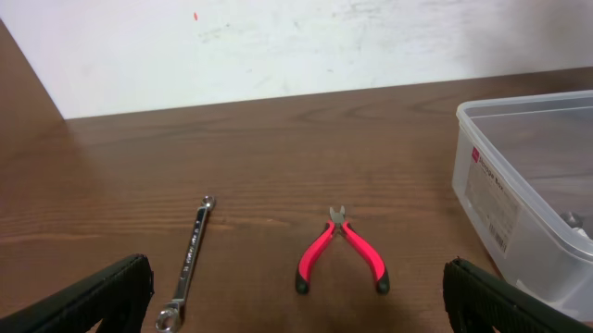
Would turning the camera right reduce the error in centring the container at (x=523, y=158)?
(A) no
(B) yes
(B) yes
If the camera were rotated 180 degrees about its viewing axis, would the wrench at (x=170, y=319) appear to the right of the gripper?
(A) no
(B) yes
(B) yes
